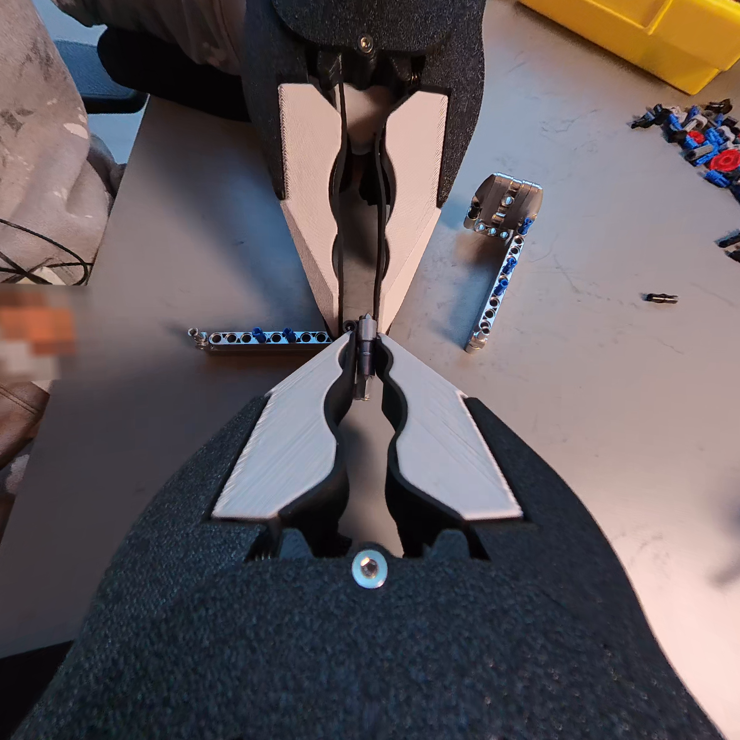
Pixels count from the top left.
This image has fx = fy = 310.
Query: Which one's nearer, the spot at x=2, y=128 or the spot at x=313, y=463?
Result: the spot at x=313, y=463
Query: In this image, which is closer: the spot at x=709, y=32 or the spot at x=536, y=39?
Result: the spot at x=709, y=32
Query: Check the photo: how much farther is the spot at x=583, y=148 than the spot at x=600, y=263, in centimeters? Roughly is fine. Don't use digits.
Result: three centimetres
Query: Depth of the spot at x=113, y=100 from the viewer, in centimeters? Roughly is fine. Don't use digits.
Result: thirty-one centimetres
